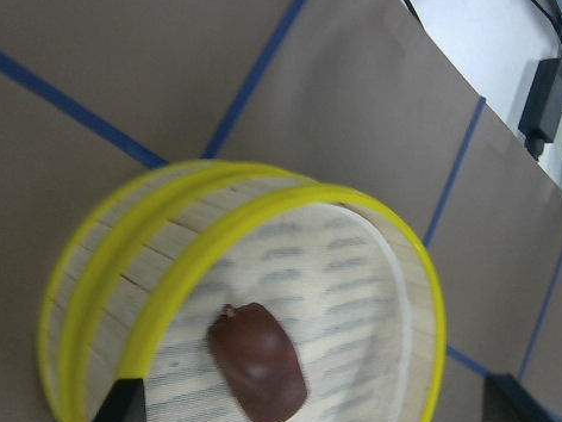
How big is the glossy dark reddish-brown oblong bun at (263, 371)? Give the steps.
Actual size ≈ 6.9 cm
Edge pixels: (229, 305), (288, 417)
Size in pixels = √((288 − 229)² + (417 − 305)²) = 127 px
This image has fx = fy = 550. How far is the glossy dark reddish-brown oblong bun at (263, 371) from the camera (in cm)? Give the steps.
Depth = focal length × actual size ÷ size in pixels = 550 × 6.9 ÷ 127 = 29.9 cm
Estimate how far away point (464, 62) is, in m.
0.652
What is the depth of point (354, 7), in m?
0.454
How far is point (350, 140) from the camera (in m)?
0.463
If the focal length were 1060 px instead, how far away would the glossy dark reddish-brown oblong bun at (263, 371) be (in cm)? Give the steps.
Depth = focal length × actual size ÷ size in pixels = 1060 × 6.9 ÷ 127 = 57.6 cm
